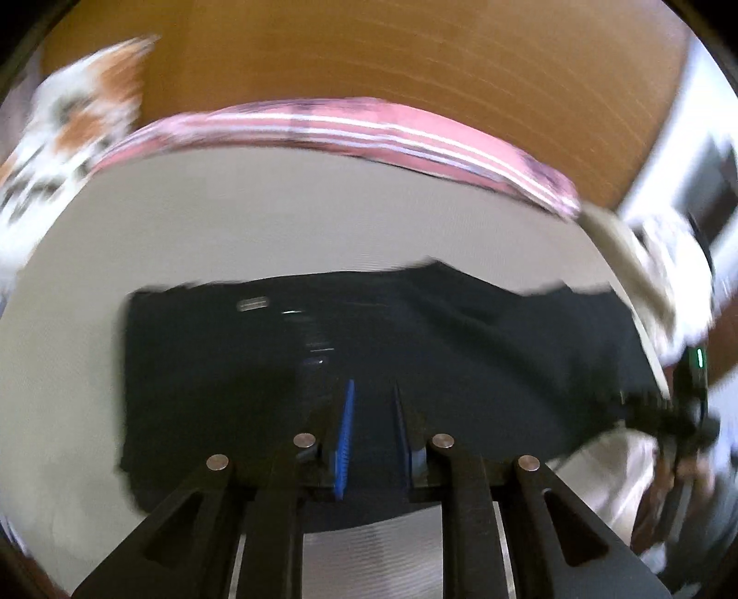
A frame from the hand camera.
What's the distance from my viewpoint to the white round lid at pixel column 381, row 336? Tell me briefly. I can't answer that: there isn't a white round lid in the photo.
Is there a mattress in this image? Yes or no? yes
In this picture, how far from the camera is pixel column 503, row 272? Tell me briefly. From the viewpoint of this photo, pixel column 503, row 272 is 36.3 centimeters away.
